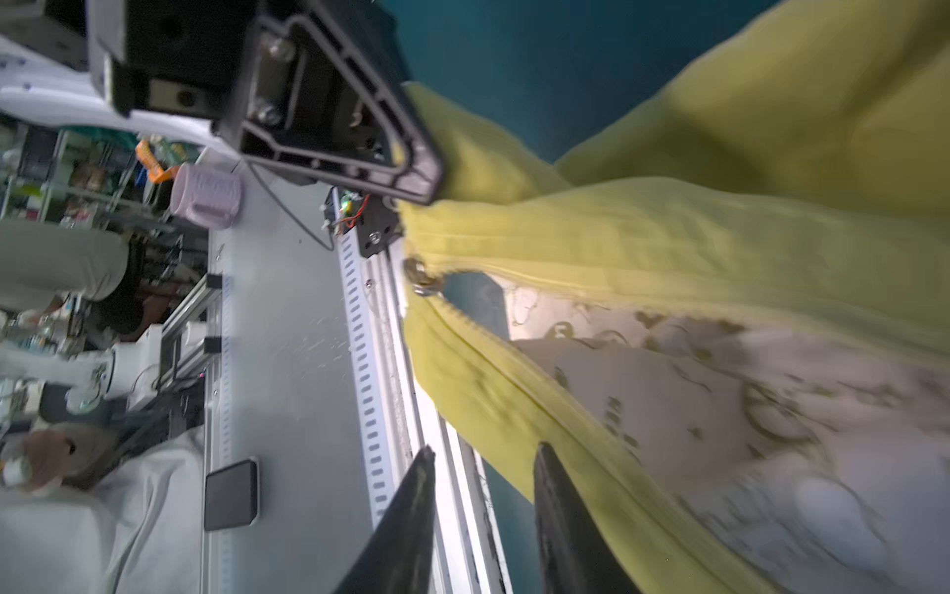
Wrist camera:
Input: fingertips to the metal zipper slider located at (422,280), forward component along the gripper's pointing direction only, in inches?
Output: 1.8 in
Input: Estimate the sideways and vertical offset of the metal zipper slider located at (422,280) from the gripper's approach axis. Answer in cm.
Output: Left 1.9 cm, then up 3.1 cm
